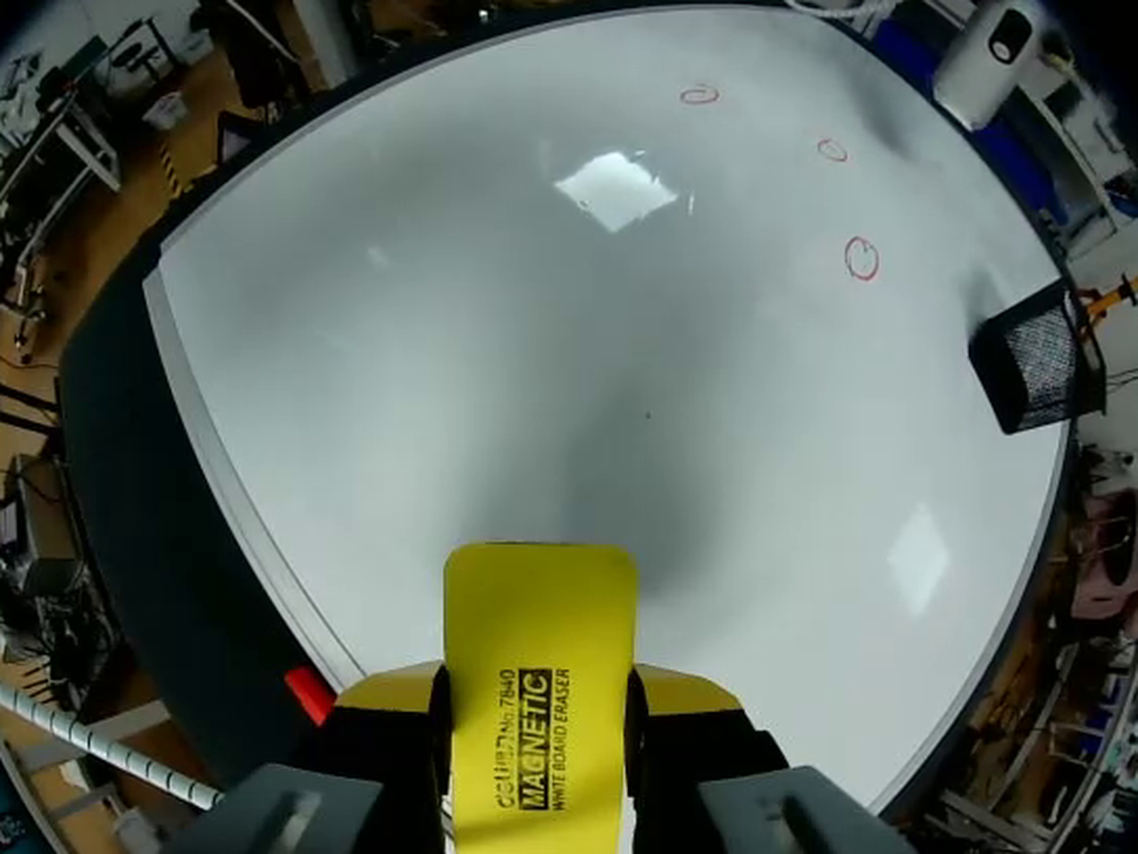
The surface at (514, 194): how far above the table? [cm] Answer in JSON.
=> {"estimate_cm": 0.0}
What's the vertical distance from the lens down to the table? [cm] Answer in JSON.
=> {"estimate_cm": 17.2}
